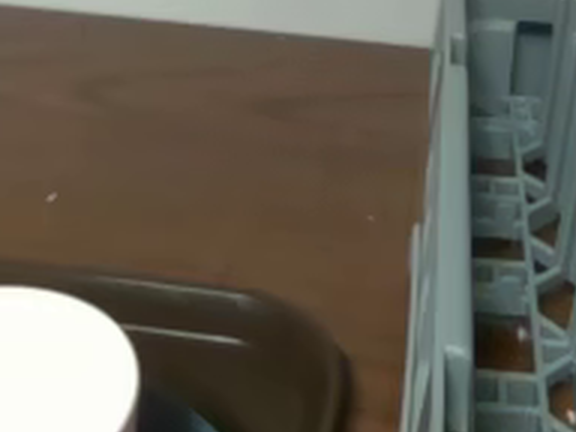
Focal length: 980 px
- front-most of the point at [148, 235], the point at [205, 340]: the point at [205, 340]
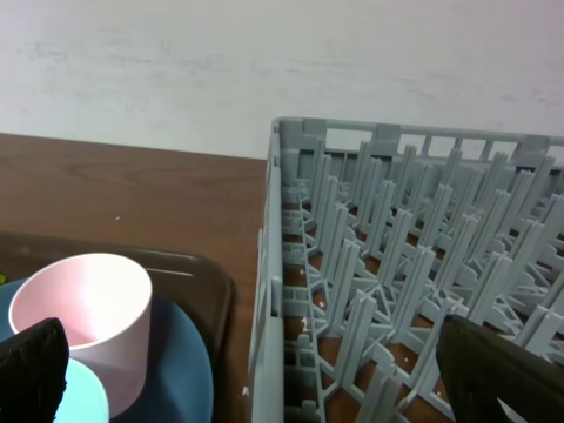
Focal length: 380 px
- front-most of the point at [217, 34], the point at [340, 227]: the point at [340, 227]
